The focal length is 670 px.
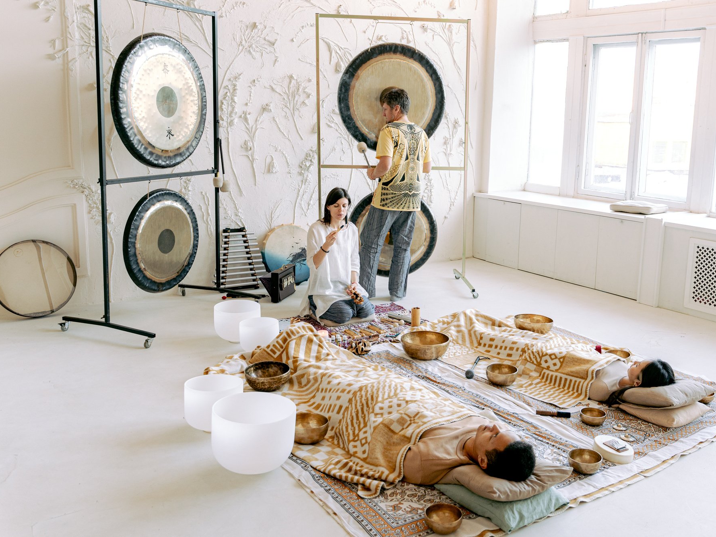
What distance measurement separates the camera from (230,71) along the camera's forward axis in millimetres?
4684

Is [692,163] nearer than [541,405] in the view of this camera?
No

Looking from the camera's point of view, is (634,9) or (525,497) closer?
(525,497)

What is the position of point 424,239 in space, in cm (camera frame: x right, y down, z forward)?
(47, -21, 480)

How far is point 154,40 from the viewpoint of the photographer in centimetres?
367

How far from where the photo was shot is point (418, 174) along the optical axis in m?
4.41

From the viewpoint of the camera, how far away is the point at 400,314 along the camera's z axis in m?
4.18

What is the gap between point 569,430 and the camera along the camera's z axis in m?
2.64

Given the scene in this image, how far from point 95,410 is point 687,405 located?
246 centimetres

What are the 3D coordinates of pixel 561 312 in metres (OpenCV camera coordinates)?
(1.31, 0.29, 4.32)

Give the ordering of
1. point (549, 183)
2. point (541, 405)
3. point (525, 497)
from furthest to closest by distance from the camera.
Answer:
point (549, 183) → point (541, 405) → point (525, 497)

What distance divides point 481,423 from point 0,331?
2.92 meters

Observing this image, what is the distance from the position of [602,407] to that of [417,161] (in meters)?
2.08

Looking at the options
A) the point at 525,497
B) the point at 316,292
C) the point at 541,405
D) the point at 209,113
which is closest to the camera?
the point at 525,497

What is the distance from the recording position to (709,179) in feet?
15.1

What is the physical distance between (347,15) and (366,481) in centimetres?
301

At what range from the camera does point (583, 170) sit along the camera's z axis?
5.54 meters

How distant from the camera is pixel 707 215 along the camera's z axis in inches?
183

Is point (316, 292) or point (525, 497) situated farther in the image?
point (316, 292)

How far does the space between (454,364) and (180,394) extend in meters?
1.30

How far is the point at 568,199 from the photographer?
5.48 m

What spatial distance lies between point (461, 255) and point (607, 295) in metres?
1.54

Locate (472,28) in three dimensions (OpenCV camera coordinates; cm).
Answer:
(95, -200, 562)
